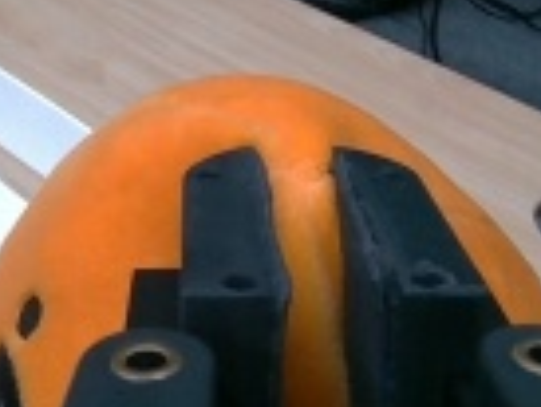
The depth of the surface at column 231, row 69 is 0.595 m.
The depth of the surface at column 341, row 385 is 0.090 m.
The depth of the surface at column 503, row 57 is 1.849 m.
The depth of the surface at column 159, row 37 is 0.619 m.
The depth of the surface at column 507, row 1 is 2.009 m.
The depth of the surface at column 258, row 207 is 0.091 m.
